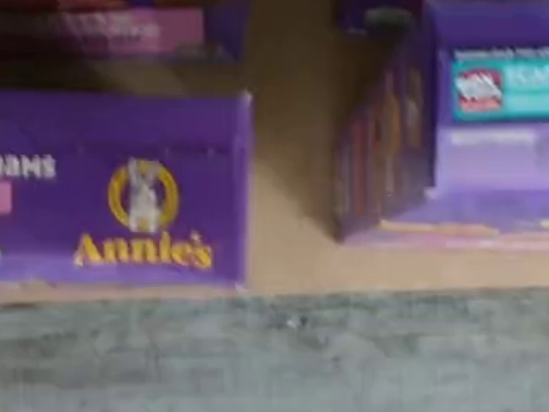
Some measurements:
Out of the point at x=161, y=277 and the point at x=308, y=247, which is closer in? Tell me briefly.
The point at x=161, y=277 is nearer the lens.
How much extra depth does the point at x=246, y=374 have over the point at x=117, y=13? Tell me briefly.
My estimate is 5.5 inches.
For this image, is the point at x=322, y=261 less than 7.7 inches away from the camera? (Y/N)
N
What's the camera depth reading for the point at x=346, y=71? Tell me briefly.
Looks like 16.6 inches.
how far the point at x=322, y=261 from the point at x=161, y=277
Tell me briefly.
Around 8.3 inches, point to point.
